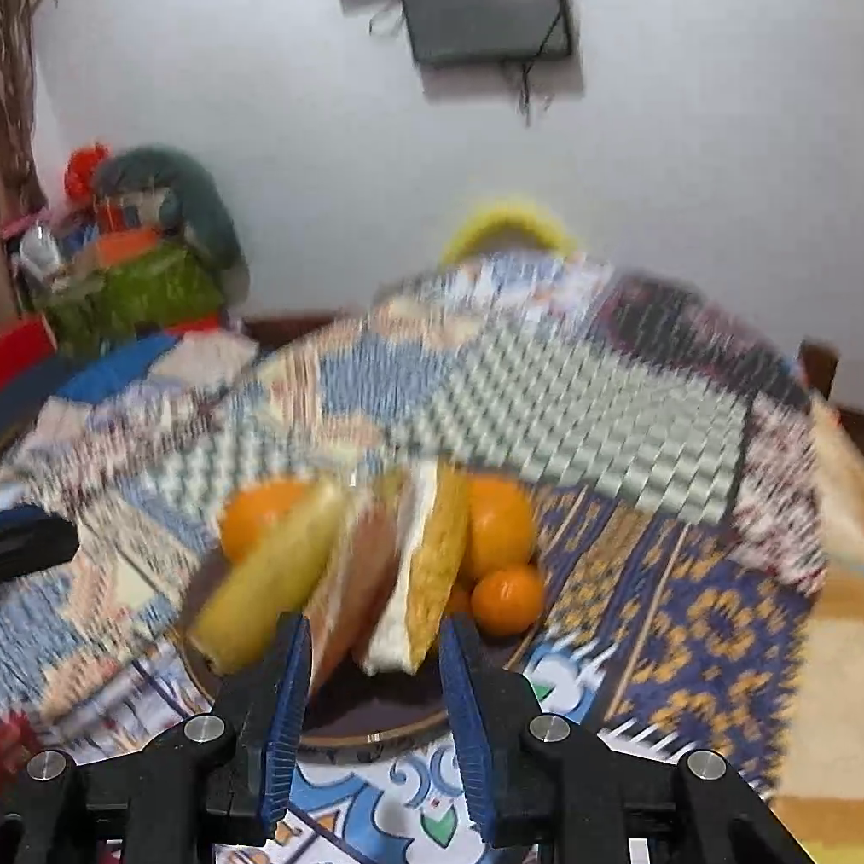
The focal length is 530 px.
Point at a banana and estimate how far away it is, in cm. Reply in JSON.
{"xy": [236, 623], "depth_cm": 22.7}
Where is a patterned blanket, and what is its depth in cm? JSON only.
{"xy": [728, 600], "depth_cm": 23.5}
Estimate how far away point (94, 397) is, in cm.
93.7
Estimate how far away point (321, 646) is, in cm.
19.8
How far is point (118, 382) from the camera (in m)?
0.975
